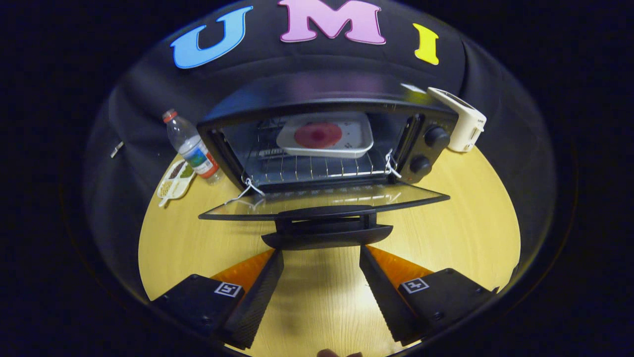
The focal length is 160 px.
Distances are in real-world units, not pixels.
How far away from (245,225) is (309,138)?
0.666 feet

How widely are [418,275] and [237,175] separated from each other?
24.1 cm

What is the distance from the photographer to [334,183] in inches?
9.99

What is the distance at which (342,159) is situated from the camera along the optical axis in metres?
0.26

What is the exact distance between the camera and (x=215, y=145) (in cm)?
15.3

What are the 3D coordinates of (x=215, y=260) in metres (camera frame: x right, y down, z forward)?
(-0.182, 0.148, 0.204)

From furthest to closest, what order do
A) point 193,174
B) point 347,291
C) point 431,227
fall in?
point 193,174 → point 431,227 → point 347,291

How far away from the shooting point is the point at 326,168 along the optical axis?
0.25 meters

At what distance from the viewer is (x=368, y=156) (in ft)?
0.85

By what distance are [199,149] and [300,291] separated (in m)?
0.33

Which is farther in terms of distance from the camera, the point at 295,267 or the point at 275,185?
the point at 275,185

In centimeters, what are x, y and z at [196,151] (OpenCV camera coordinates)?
(-23.9, -7.2, 23.7)

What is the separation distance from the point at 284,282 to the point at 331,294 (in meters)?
0.07

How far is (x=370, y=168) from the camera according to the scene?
0.25m

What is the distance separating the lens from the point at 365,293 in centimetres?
17.0

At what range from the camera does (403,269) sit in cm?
9.1

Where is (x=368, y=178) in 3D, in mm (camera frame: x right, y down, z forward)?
(74, -12, 251)

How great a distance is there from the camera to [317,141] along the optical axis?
257 mm

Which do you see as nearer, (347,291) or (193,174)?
(347,291)

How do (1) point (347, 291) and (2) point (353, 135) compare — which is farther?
(2) point (353, 135)

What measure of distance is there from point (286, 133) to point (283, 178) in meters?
0.10

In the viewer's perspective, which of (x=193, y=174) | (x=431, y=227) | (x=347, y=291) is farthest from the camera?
(x=193, y=174)

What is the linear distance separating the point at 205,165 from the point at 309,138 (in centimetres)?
22.2
